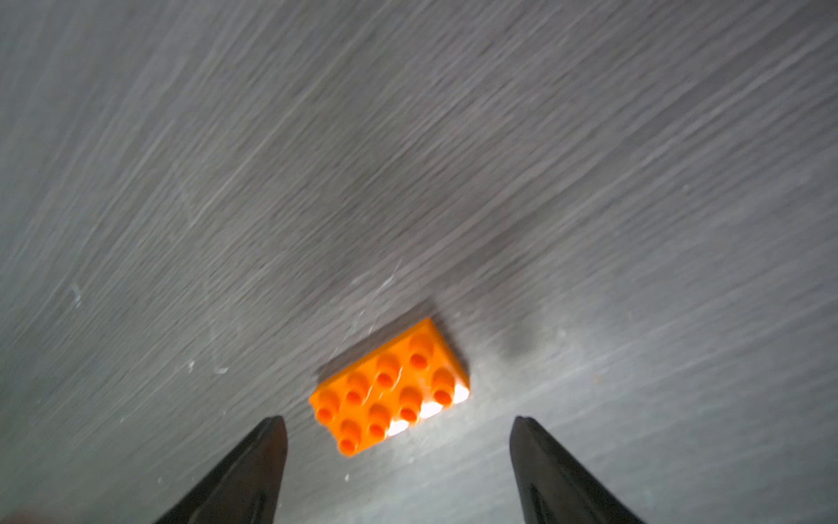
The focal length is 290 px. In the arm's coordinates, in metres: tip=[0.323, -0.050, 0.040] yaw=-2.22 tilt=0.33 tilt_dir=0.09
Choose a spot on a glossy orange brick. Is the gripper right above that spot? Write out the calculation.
Glossy orange brick: pixel (408, 380)
Going straight down, the gripper lands at: (421, 394)
Offset right in the image ≈ -0.005 m
Offset up in the image ≈ 0.002 m
Image right, in the arm's axes = (cos(yaw), sin(yaw)) = (cos(-2.22), sin(-2.22)) = (-0.605, -0.797)
Image up, in the arm's axes = (-sin(yaw), cos(yaw)) = (0.797, -0.605)
Move = offset right * image right + offset up * image up = -0.005 * (-0.605, -0.797) + 0.002 * (0.797, -0.605) = (0.005, 0.003) m
New position = tip + move = (0.323, -0.050) + (0.005, 0.003) = (0.328, -0.047) m
Distance to move = sqrt(0.005^2 + 0.003^2) = 0.006 m
Lined up (within 0.02 m)? 0.006 < 0.02, so yes
